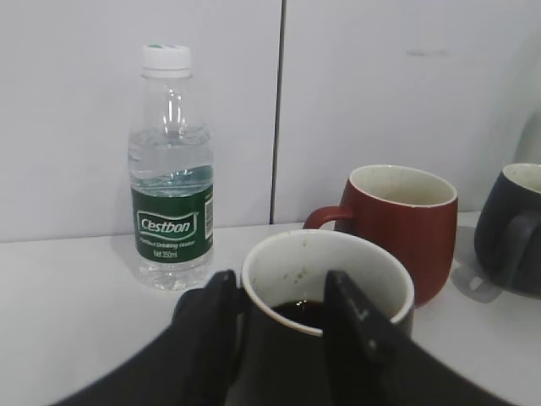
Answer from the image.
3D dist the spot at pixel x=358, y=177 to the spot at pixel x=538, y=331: 6 in
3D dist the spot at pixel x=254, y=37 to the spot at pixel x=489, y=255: 10 in
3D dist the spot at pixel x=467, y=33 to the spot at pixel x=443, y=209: 8 in
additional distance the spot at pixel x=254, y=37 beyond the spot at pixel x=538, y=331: 2 in
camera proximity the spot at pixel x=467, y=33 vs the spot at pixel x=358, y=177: The spot at pixel x=358, y=177
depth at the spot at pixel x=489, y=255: 13 in
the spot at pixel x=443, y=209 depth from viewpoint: 11 in
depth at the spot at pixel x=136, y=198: 12 in
